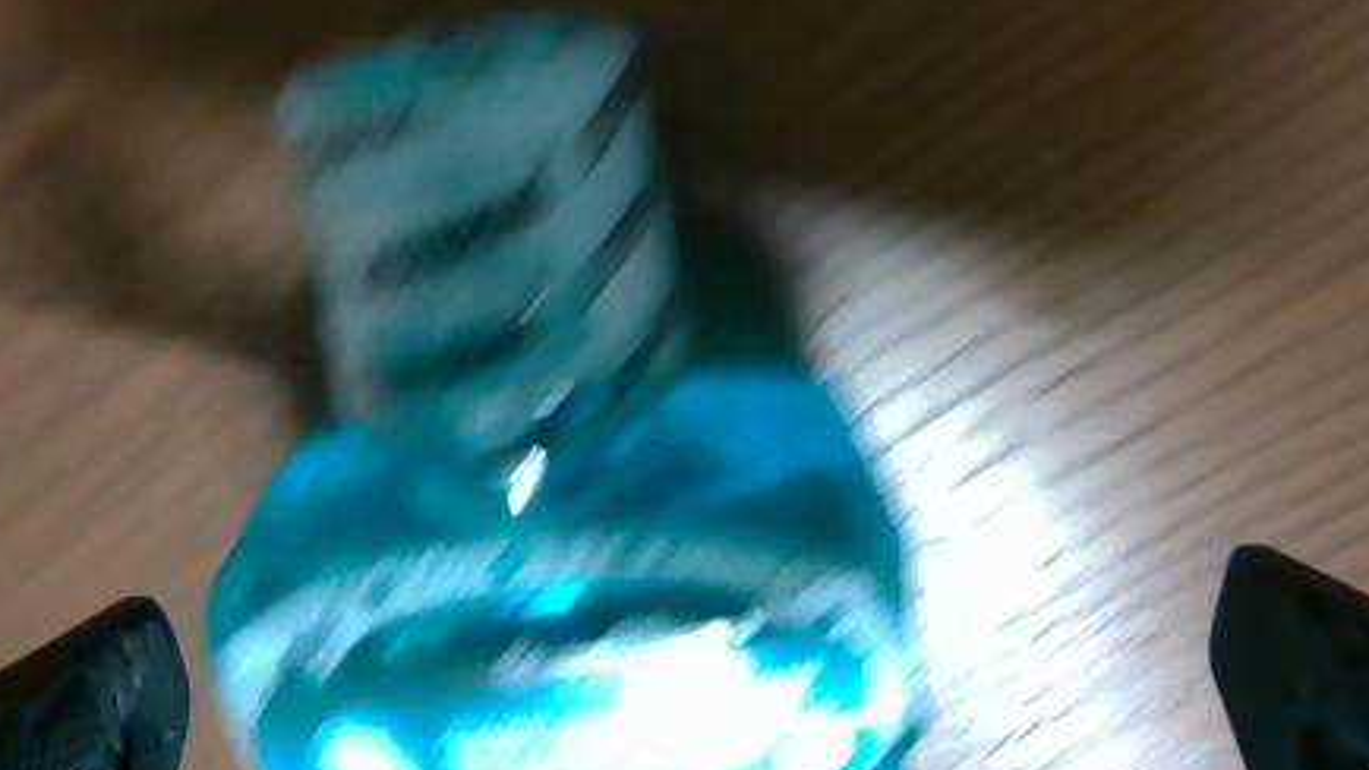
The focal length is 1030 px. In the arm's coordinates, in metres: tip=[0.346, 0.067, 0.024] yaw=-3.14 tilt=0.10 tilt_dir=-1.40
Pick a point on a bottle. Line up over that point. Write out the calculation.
Bottle: pixel (559, 616)
Where the gripper would land: (663, 668)
Gap right in the picture ≈ -0.010 m
Gap up in the picture ≈ 0.007 m
Picture right, in the arm's axes = (cos(yaw), sin(yaw)) = (cos(-3.14), sin(-3.14)) = (-1.000, -0.002)
Picture up, in the arm's axes = (-sin(yaw), cos(yaw)) = (0.002, -1.000)
Move = gap right · picture right + gap up · picture up = -0.010 · (-1.000, -0.002) + 0.007 · (0.002, -1.000) = (0.010, -0.007) m
Target = tip + move = (0.346, 0.067) + (0.010, -0.007) = (0.356, 0.060) m
Length of the move = √(0.010² + (-0.007)²) = 0.012 m
Lined up already (within 0.02 m)? 0.012 < 0.02, so yes
